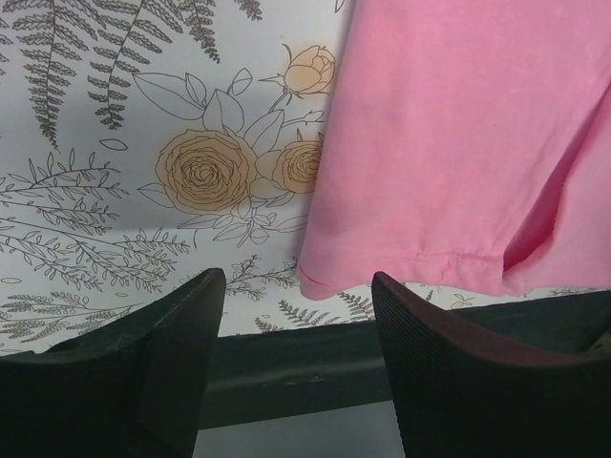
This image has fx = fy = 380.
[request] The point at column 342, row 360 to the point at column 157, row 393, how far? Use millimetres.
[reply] 206 millimetres
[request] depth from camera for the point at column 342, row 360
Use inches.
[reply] 10.7 inches
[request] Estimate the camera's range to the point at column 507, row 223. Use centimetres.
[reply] 19.2 centimetres
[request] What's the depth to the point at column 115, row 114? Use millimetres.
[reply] 131 millimetres
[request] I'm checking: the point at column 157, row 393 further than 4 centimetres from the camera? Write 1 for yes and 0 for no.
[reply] 1
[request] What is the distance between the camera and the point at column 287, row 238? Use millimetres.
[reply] 184 millimetres
